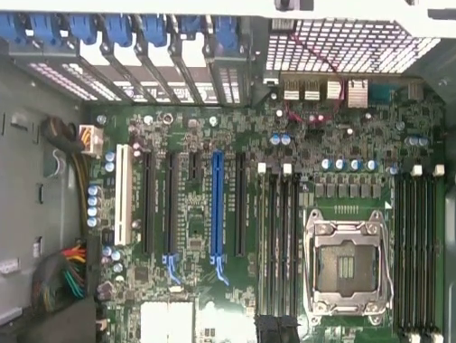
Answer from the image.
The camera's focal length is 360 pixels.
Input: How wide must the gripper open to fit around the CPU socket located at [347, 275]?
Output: Approximately 7.7 centimeters.
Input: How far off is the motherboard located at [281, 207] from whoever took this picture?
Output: Close to 32.6 centimeters.
